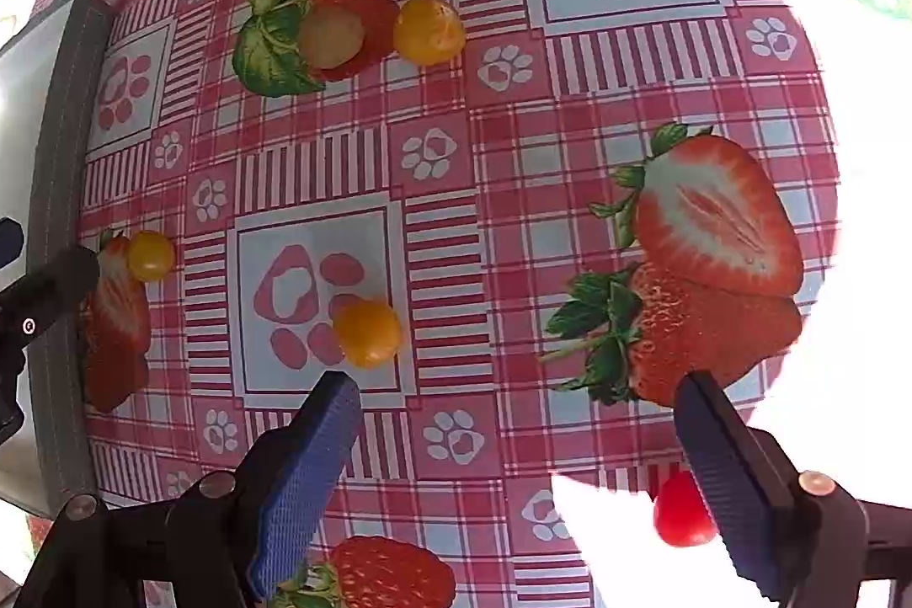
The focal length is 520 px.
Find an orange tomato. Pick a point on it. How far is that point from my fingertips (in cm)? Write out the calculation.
Where the fingertips would meet: at (519, 388), depth ≈ 12.9 cm
Orange tomato: at (366, 330), depth ≈ 15.1 cm
Ahead = object depth − fingertip depth = 15.1 − 12.9 = 2.2 cm
Right of the fingertips ≈ -4.6 cm
Down from the fingertips ≈ -1.1 cm
Straight-line distance = √(ahead² + right² + down²) = √(2.2² + (-4.6)² + (-1.1)²) = 5.2 cm
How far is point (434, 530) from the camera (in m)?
0.154
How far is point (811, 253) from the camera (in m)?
0.149
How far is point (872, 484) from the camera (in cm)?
13.3
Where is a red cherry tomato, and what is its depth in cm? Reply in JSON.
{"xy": [685, 524], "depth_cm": 12.4}
